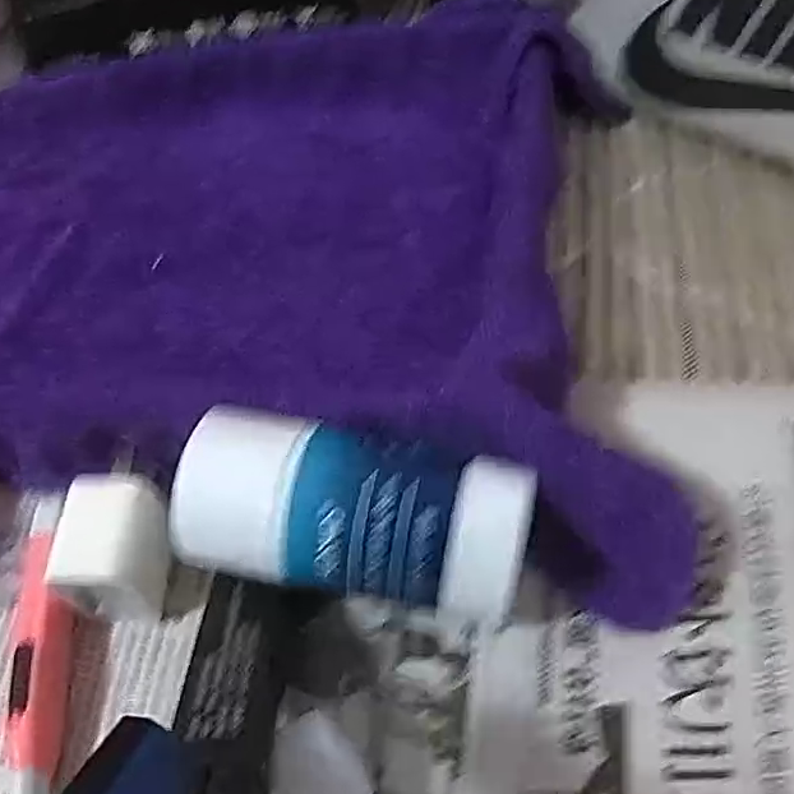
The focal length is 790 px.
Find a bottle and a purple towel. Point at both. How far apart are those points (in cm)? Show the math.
Bottle: at (281, 499), depth: about 15.8 cm
Purple towel: at (309, 224), depth: about 26.0 cm
Difference across the image: about 10.1 cm
Depth difference = 26.0 - 15.8 = 10.2 cm
Straight-line distance = sqrt(difference across the image^2 + depth difference^2) = sqrt(10.1^2 + 10.2^2) = 14.4 cm
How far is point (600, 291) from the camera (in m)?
0.241
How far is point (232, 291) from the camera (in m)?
0.245
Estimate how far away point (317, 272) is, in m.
0.246
